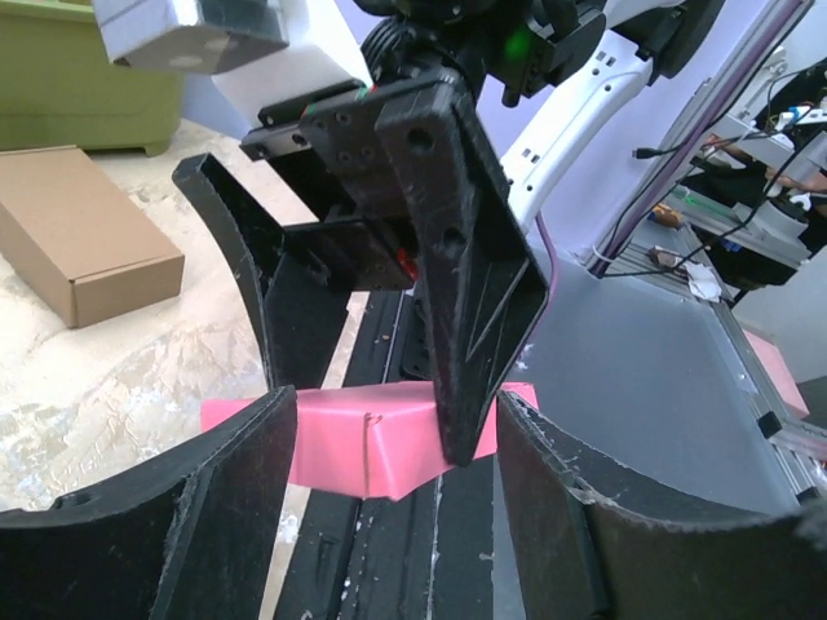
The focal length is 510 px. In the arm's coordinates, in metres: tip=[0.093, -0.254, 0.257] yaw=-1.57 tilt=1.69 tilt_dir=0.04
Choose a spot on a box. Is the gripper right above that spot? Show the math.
Box: pixel (363, 441)
Going straight down, the gripper lands at: (388, 408)
Gap right in the picture ≈ -0.006 m
Gap up in the picture ≈ -0.012 m
Picture right, in the arm's axes = (cos(yaw), sin(yaw)) = (cos(-1.57), sin(-1.57)) = (0.001, -1.000)
Picture up, in the arm's axes = (-sin(yaw), cos(yaw)) = (1.000, 0.001)
Move = gap right × picture right + gap up × picture up = -0.006 × (0.001, -1.000) + (-0.012) × (1.000, 0.001) = (-0.012, 0.006) m
Goal = tip + move = (0.093, -0.254) + (-0.012, 0.006) = (0.081, -0.248) m
Distance to move = √((-0.012)² + 0.006²) = 0.013 m
Lined up (within 0.02 m)? 0.013 < 0.02, so yes
